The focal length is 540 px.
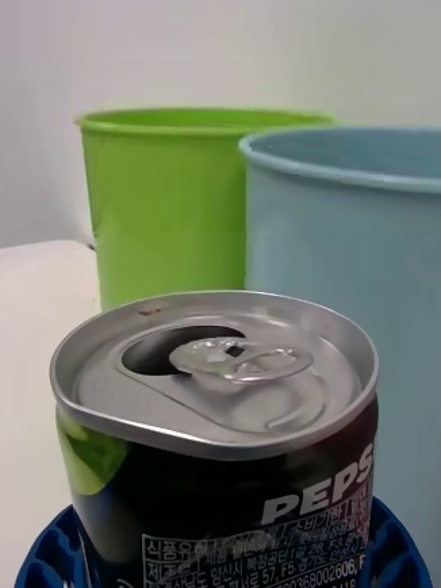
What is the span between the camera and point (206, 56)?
1.591 ft

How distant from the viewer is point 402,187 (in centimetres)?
15.2

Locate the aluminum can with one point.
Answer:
[226,483]

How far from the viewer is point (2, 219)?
119.2 cm

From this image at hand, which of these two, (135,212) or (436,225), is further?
(135,212)

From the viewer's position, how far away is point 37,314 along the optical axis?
59.2cm

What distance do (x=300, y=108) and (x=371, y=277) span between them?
0.27 m

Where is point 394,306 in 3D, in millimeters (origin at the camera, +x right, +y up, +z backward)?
(55, -4, -169)

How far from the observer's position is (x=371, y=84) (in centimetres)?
35.4

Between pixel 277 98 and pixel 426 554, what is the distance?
13.38 inches

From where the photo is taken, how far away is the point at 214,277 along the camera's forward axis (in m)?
0.30

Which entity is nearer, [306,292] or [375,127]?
[306,292]

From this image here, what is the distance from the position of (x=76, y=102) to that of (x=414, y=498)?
68.2 cm

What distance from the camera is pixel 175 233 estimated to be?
29.3cm

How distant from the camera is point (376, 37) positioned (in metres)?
0.34

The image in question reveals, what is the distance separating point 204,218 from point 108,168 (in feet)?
0.20

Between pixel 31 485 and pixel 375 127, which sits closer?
pixel 375 127

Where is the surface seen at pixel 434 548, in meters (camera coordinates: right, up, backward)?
(0.087, -0.103, -0.208)
